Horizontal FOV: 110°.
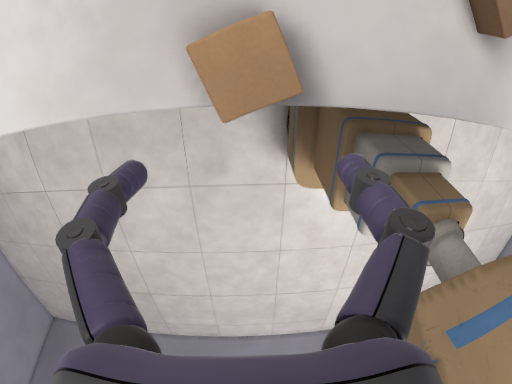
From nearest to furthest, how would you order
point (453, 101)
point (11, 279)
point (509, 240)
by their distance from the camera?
point (453, 101), point (11, 279), point (509, 240)

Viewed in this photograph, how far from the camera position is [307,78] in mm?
298

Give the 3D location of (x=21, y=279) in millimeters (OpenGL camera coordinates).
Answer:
(-2394, -893, -1870)

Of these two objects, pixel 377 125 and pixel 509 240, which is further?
pixel 509 240

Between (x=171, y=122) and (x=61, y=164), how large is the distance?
74.6cm

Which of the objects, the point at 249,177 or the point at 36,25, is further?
the point at 249,177

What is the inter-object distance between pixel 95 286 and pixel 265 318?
2.372 m

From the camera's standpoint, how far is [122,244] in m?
1.598

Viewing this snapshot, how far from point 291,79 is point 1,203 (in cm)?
227.1

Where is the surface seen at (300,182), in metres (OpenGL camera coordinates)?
(0.195, 0.042, -1.154)

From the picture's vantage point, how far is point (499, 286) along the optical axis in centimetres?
27.6

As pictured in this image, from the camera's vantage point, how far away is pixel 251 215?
4.921 ft

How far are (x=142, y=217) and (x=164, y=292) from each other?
766 mm

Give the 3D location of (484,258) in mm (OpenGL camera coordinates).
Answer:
(2402, -699, -2015)

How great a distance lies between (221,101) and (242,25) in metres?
0.078

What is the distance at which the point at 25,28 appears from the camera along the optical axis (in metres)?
0.218

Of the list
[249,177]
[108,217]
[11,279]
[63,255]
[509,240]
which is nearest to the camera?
[63,255]

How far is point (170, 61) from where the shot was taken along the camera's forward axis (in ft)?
0.911

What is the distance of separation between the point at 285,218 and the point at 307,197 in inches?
7.22

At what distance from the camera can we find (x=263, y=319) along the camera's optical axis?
2.174 metres

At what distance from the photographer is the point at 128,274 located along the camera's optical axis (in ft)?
5.824

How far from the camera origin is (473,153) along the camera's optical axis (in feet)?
4.335

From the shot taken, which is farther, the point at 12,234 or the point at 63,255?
the point at 12,234
